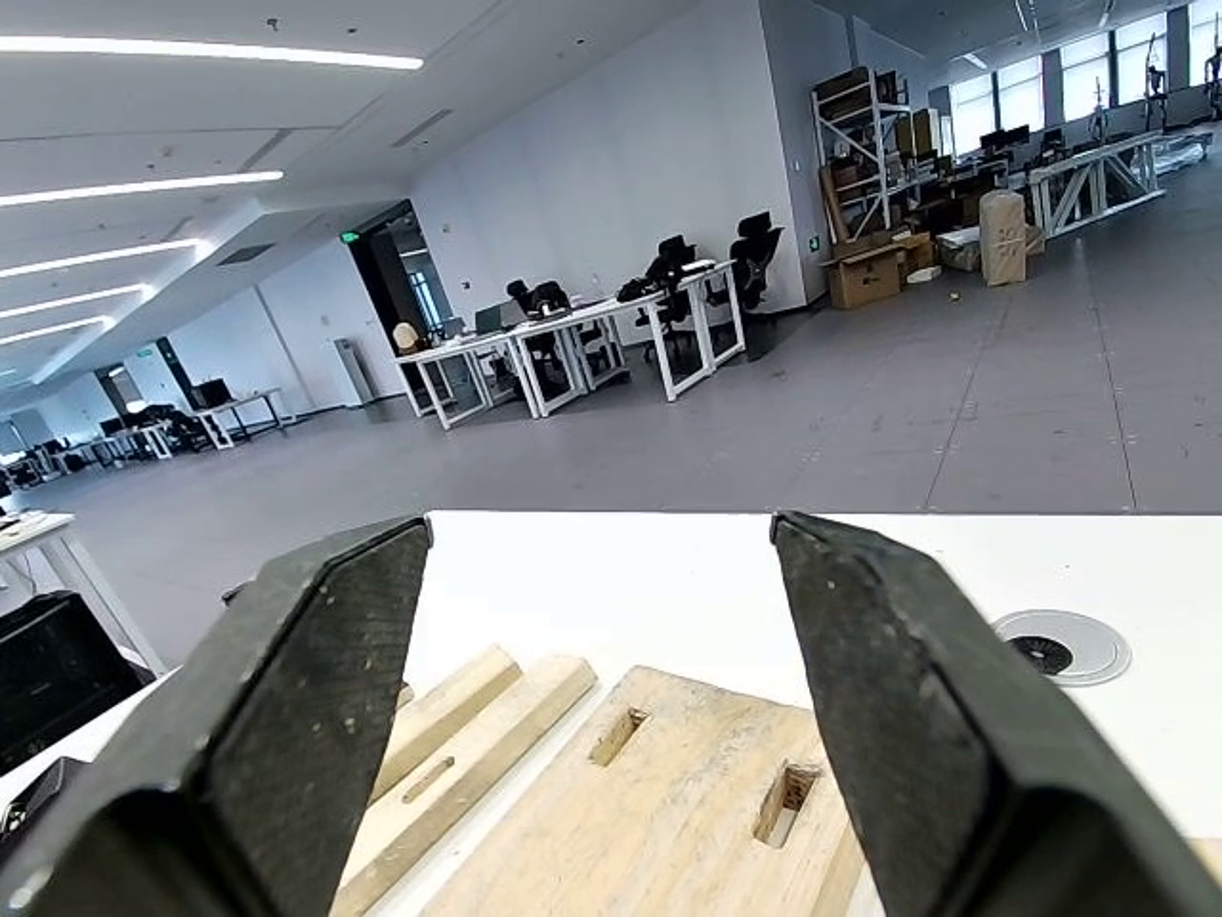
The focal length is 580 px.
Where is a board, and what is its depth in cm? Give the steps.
Location: (426, 803)
Edges: (427, 756), (474, 804)
Apparent size = sqrt((474 - 427)^2 + (804 - 756)^2) = 67 px
Real size: about 3.7 cm
Distance = focal length * real size / apparent size = 580 * 3.7 / 67 = 32.0 cm
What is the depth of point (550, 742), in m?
0.34
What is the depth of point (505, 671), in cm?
38.8
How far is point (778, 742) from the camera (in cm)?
26.1
